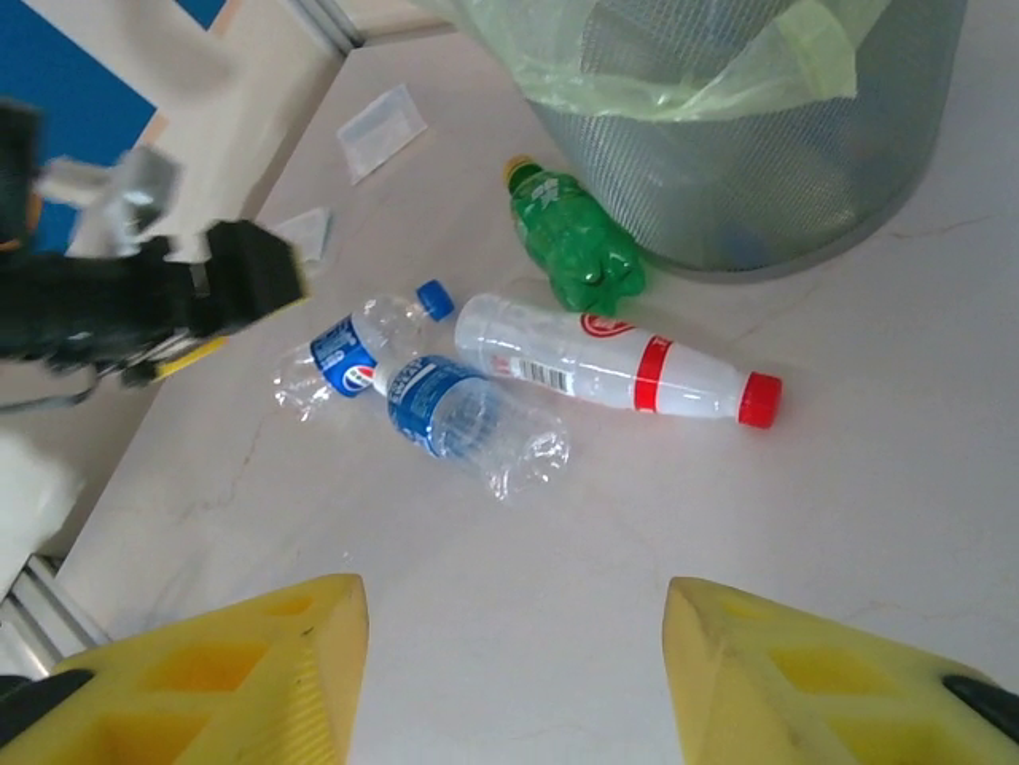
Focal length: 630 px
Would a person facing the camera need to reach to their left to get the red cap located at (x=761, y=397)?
yes
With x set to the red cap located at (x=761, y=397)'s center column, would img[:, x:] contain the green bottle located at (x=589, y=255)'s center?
no
